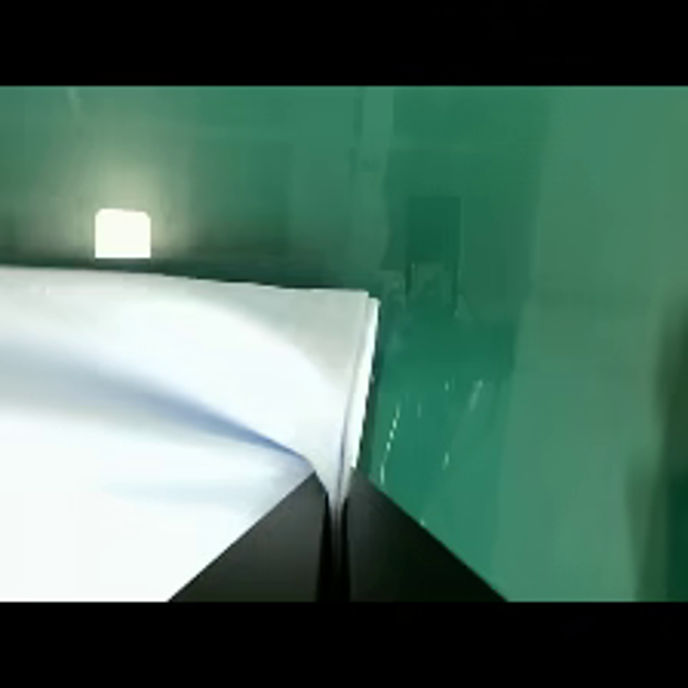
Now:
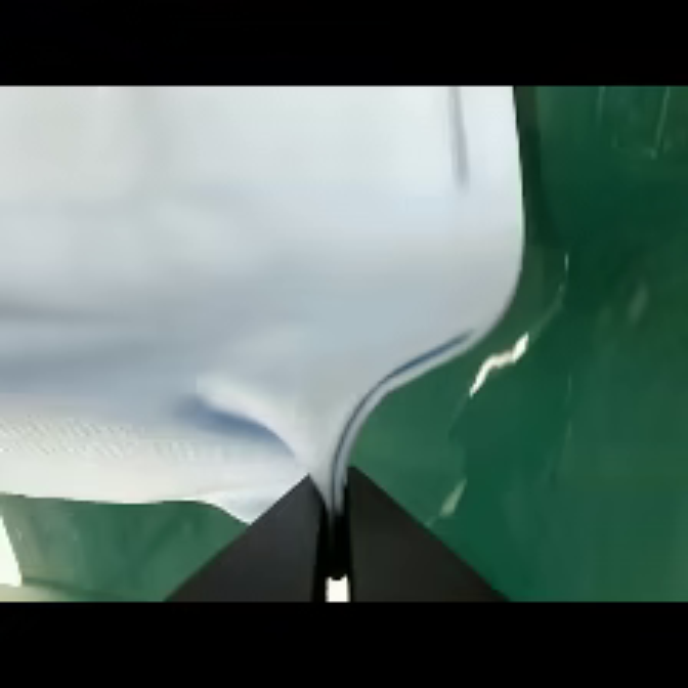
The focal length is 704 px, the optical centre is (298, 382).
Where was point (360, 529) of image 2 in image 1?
on the gripper
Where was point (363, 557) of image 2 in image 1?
on the gripper
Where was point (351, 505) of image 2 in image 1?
on the gripper
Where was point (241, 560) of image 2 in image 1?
on the gripper
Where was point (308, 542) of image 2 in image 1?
on the gripper
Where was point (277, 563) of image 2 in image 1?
on the gripper
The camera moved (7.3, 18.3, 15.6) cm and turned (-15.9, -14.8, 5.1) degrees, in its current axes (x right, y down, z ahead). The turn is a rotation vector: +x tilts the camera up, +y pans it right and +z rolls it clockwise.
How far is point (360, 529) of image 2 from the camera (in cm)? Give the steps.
Same point in image 1: it moves with the camera, so can't triangulate
Depth by eye: about 13.3 cm
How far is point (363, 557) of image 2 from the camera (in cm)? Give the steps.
Same point in image 1: it moves with the camera, so can't triangulate
Depth by eye: about 12.3 cm
